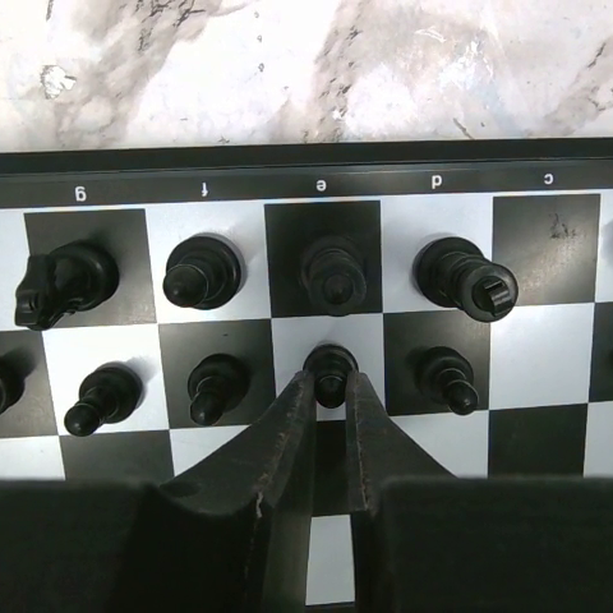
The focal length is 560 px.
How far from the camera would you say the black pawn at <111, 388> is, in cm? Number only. 15.1
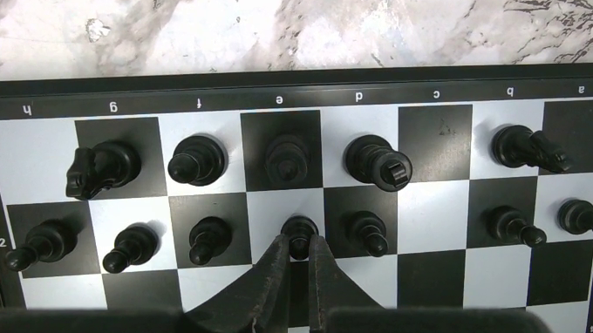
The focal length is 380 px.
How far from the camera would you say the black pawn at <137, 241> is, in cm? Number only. 15.0
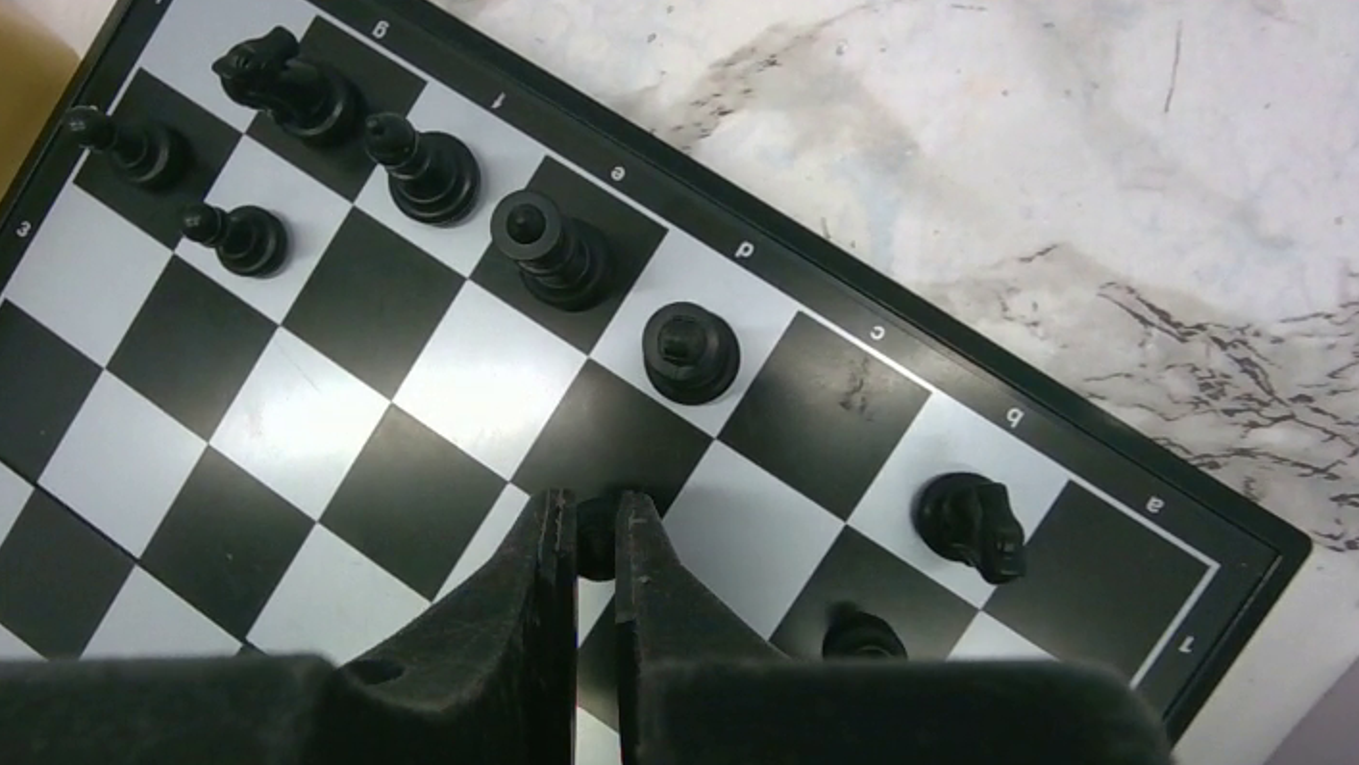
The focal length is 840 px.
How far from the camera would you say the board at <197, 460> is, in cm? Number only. 18.8
